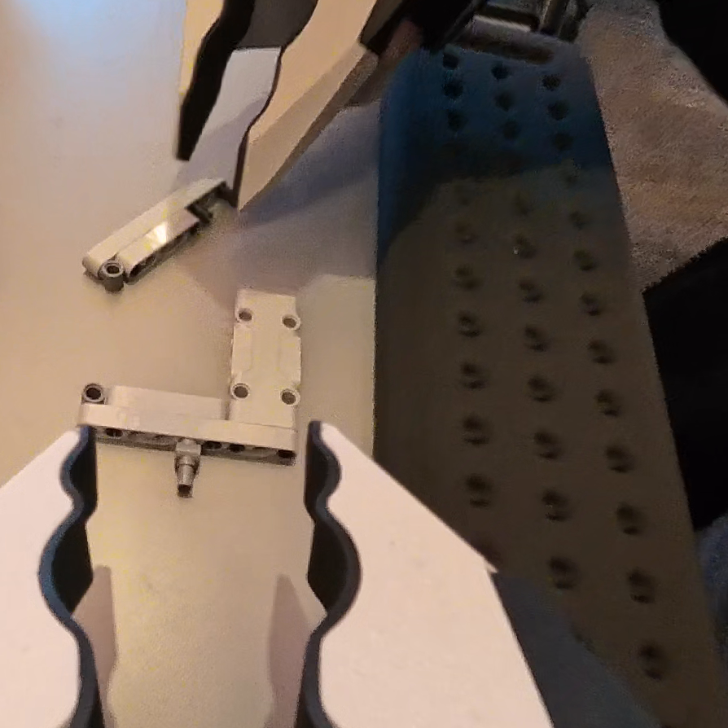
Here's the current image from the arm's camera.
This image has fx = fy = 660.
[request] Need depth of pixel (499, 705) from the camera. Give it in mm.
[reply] It's about 72 mm away.
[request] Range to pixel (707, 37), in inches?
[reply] Around 12.7 in.
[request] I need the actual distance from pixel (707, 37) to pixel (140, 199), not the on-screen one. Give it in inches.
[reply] Best guess: 8.9 in.
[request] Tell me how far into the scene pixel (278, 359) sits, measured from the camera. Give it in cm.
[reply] 23.0 cm, roughly.
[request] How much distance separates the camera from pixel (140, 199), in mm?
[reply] It's 266 mm away.
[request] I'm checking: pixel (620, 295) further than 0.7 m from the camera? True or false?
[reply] False
